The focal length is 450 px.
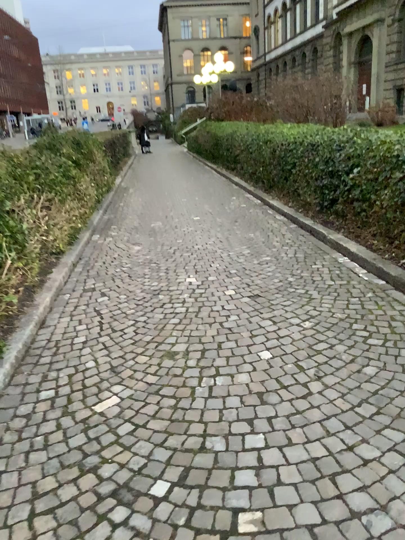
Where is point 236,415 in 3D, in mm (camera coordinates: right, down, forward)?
(180, 785, 2311)

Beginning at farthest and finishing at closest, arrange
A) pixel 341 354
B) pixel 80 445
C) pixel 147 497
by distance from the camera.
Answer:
pixel 341 354 > pixel 80 445 > pixel 147 497

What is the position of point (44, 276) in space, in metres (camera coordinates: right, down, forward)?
(-1.65, 0.13, 4.67)

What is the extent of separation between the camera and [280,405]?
7.76 feet

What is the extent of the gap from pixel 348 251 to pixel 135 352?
2.93 m

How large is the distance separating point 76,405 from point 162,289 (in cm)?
184

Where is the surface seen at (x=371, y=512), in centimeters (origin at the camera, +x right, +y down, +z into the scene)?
(65, 95, 170)

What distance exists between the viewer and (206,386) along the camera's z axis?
2.61 meters

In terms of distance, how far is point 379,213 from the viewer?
15.7 feet

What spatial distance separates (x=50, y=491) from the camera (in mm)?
1923

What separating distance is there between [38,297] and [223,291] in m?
1.72

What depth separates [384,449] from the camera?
6.54 ft

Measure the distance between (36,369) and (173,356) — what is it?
916mm

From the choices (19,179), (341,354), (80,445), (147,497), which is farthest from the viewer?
(19,179)

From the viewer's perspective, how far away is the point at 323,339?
3016 millimetres

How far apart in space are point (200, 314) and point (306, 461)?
5.85ft

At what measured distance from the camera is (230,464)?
198 cm

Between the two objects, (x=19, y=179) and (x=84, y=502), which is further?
(x=19, y=179)

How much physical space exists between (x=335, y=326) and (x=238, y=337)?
70cm

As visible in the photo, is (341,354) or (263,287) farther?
(263,287)

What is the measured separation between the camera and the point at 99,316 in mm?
3752

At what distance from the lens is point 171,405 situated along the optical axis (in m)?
2.45
